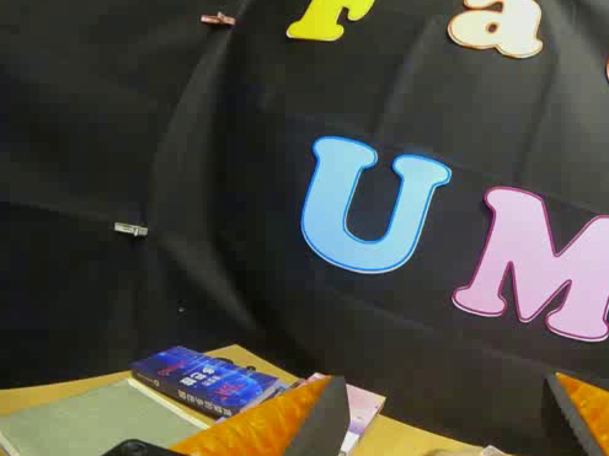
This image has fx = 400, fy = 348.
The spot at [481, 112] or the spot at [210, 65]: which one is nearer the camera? the spot at [481, 112]
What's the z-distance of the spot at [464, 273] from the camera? 81.6cm
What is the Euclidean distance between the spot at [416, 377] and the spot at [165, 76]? 122.4cm
